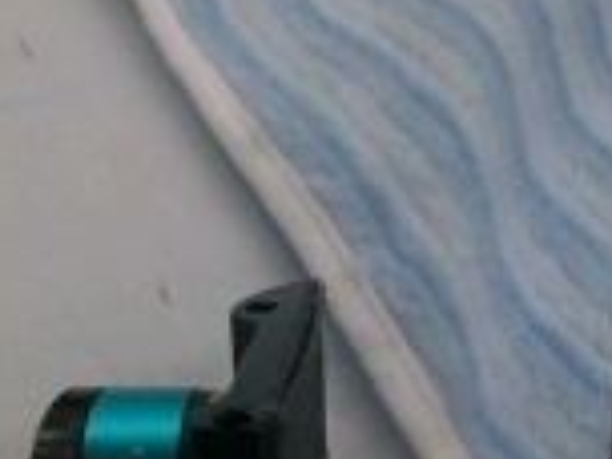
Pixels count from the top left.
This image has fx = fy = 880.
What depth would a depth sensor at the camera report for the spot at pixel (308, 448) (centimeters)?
The distance between the lens and the spot at pixel (308, 448) is 8.4 cm.
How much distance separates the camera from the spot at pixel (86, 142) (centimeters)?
In this image, the depth of the spot at pixel (86, 142) is roughly 15.1 cm.
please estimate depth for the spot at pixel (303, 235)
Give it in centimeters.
The distance from the camera to the spot at pixel (303, 235) comes out to 14.6 cm.
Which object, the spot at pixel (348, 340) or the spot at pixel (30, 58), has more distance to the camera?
Looking at the spot at pixel (348, 340) and the spot at pixel (30, 58), the one further back is the spot at pixel (30, 58).
